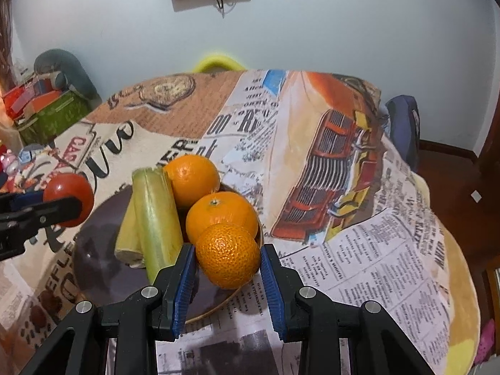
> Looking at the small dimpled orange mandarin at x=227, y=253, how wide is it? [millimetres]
It measures about 30 mm.
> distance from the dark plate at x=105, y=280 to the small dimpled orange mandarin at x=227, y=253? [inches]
~5.7 in
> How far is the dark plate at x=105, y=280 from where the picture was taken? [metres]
It's about 0.176 m away.
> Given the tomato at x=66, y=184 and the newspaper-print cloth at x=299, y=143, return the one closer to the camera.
The nearer one is the tomato.
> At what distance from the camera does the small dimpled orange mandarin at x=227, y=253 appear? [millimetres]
Roughly 103 mm from the viewpoint.
